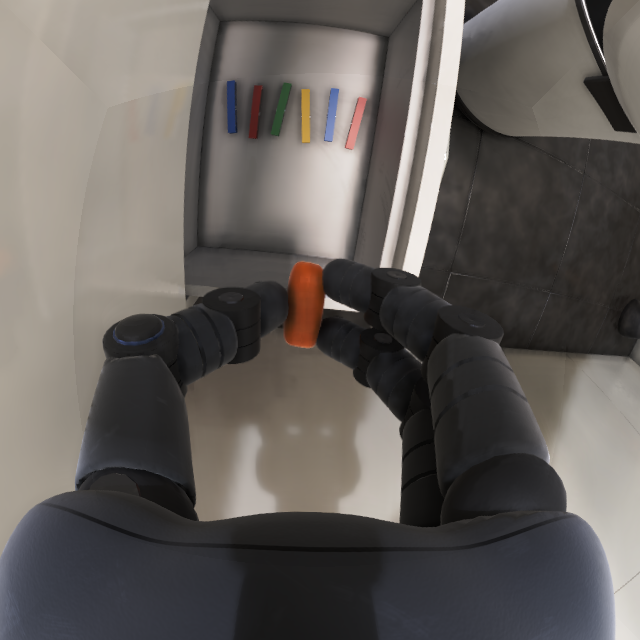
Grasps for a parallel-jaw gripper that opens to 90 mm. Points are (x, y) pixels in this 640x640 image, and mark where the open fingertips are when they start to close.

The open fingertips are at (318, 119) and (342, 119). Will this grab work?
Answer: Yes

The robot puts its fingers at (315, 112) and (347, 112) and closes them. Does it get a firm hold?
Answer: Yes

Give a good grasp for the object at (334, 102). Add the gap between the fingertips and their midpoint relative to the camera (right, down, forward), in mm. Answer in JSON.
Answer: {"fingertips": [[318, 113], [344, 116]], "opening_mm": 32, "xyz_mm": [15, -262, 341]}

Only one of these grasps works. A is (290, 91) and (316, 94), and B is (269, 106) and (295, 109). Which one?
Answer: B

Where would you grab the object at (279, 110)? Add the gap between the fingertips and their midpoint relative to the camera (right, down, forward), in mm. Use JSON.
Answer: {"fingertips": [[269, 107], [294, 111]], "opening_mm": 33, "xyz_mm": [-49, -267, 335]}

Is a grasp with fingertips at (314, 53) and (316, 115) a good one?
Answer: No

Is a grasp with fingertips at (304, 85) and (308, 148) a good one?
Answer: Yes

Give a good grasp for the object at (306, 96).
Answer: [[293, 116], [319, 116]]

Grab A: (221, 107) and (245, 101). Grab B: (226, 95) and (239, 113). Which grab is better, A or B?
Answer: A

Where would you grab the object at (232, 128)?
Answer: [[221, 108], [245, 105]]

